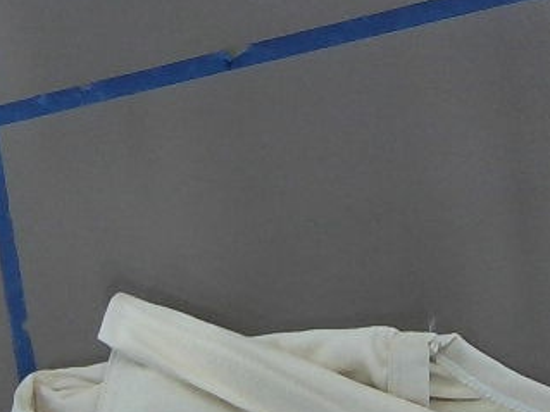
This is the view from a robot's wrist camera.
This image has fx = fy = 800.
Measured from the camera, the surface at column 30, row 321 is 15.6 inches away.
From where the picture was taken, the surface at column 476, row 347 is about 13.4 inches away.
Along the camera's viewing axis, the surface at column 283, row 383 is 14.2 inches out.
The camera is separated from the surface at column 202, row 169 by 14.6 inches.
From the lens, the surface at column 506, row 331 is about 13.3 inches away.
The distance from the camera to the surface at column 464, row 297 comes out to 13.4 inches.
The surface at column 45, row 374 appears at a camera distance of 15.2 inches.
